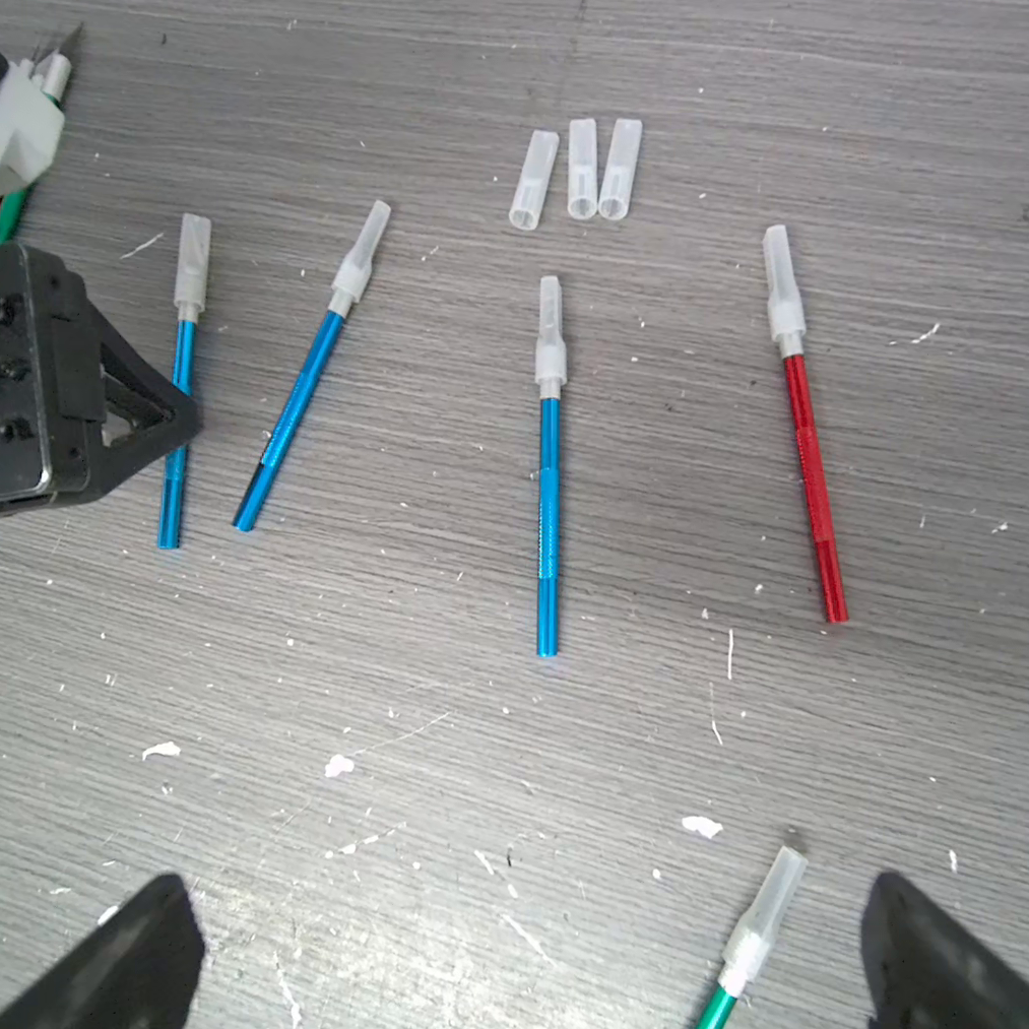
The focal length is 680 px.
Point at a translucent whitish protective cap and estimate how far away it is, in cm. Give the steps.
Location: (543, 148)
Edges: (521, 230), (547, 131)
Size in the image = √((547 - 521)² + (230 - 131)²) = 102 px
Actual size ≈ 4.4 cm
Depth = focal length × actual size / size in the image = 680 × 4.4 / 102 = 29.3 cm
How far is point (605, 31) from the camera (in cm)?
31.0
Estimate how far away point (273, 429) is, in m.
0.290
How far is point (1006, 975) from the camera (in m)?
0.074
